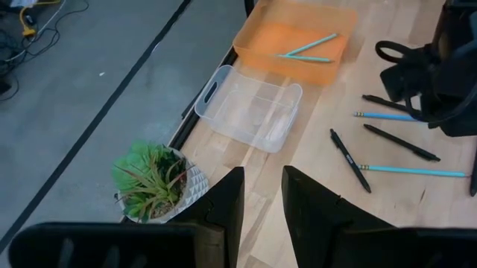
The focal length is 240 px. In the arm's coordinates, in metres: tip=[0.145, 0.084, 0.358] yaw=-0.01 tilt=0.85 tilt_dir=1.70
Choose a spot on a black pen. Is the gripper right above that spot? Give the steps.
Black pen: at (335, 138)
Where the gripper would land: (281, 243)
Error right in the image ≈ 0.127 m
Error up in the image ≈ 0.197 m
Image right, in the arm's axes = (cos(yaw), sin(yaw)) = (cos(-0.01), sin(-0.01)) = (1.000, -0.010)
Image up, in the arm's axes = (-sin(yaw), cos(yaw)) = (0.010, 1.000)
Move = error right × image right + error up × image up = 0.127 × (1.000, -0.010) + 0.197 × (0.010, 1.000) = (0.129, 0.196) m
New position = tip + move = (0.145, 0.084) + (0.129, 0.196) = (0.274, 0.280) m
Length of the move = √(0.129² + 0.196²) = 0.235 m
Lined up (within 0.02 m)? 0.235 ≥ 0.02, so no
